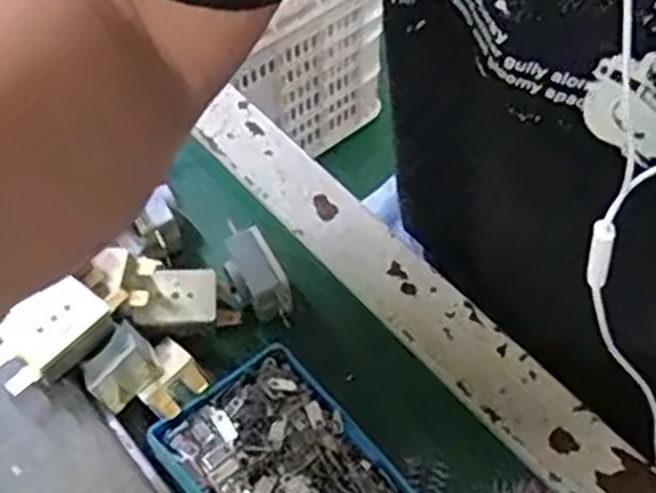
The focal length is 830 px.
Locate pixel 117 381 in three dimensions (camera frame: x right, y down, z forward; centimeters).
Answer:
(-8.7, 5.6, 34.3)

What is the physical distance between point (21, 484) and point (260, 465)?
9.2 centimetres

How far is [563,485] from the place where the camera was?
34.6 centimetres

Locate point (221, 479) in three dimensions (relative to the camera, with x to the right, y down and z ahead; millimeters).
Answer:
(-43, 94, 334)

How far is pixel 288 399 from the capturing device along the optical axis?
350 millimetres

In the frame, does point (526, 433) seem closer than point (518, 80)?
No

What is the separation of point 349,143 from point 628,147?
1.078 meters

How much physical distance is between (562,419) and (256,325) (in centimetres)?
14.5

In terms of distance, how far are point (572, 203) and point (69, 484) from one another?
9.55 inches

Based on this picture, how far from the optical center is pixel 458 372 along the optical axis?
0.377 m

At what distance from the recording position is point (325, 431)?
34.3 cm

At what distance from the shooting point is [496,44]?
287 mm

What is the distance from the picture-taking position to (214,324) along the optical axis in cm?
38.4

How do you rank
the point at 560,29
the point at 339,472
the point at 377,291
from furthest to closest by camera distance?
1. the point at 377,291
2. the point at 339,472
3. the point at 560,29

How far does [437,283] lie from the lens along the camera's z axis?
402mm

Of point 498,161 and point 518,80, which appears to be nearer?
point 518,80

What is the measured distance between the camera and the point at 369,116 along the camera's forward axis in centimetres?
137.4

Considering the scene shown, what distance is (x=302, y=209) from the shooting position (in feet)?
1.418

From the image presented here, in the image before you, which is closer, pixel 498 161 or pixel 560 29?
pixel 560 29

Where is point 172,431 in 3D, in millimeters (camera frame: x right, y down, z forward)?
(-64, 76, 340)

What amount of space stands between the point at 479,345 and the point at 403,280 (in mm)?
50

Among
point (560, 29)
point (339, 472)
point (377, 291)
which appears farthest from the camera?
point (377, 291)

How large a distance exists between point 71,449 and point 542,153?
232 millimetres
